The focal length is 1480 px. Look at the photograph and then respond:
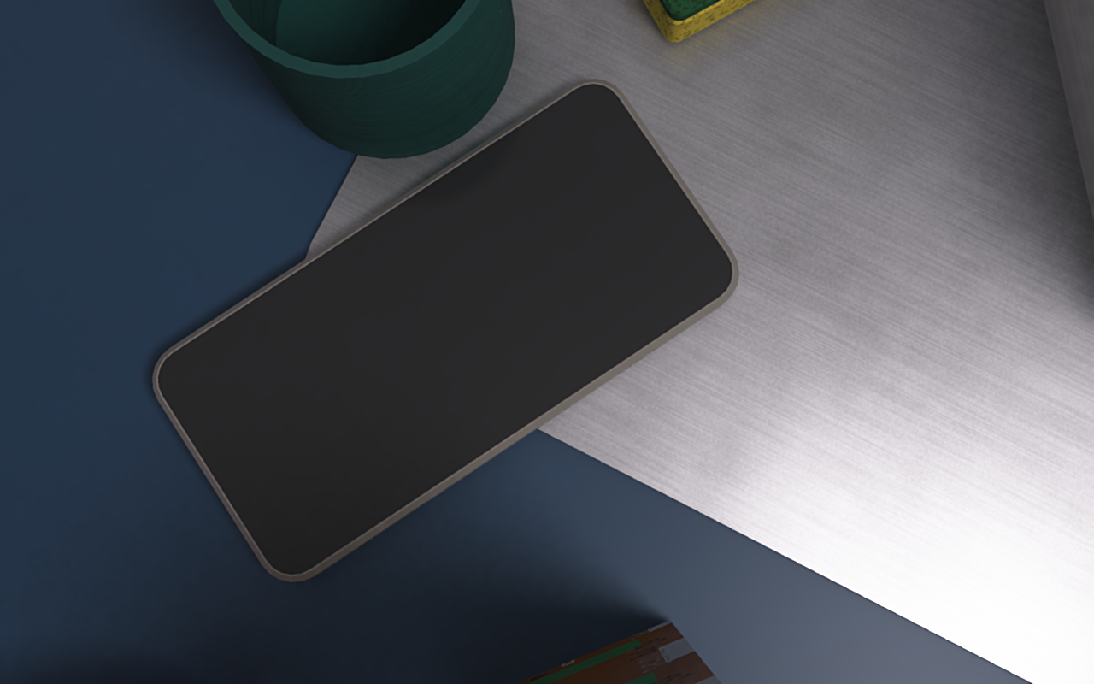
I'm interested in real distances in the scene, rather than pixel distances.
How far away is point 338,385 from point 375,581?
0.181 ft

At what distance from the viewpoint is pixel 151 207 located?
16.62 inches

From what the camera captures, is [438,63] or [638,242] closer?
[438,63]

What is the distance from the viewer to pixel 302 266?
0.408 m

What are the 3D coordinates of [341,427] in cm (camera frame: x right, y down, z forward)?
(-5.6, 2.3, 40.2)

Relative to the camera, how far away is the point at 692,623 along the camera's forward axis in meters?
0.405

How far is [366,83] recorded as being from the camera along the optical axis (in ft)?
1.135

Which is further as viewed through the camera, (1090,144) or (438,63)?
(1090,144)

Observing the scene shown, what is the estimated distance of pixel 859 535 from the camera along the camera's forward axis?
404mm

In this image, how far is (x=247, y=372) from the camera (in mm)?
405

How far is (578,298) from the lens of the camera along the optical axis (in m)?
0.405

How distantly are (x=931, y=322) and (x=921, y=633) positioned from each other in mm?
85

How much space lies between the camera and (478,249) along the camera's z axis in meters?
0.407

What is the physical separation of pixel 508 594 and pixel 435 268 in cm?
9.2

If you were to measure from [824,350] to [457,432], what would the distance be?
104 mm

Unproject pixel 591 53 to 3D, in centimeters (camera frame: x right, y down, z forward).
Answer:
(1.3, -8.2, 42.1)

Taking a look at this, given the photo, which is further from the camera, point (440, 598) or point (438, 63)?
point (440, 598)
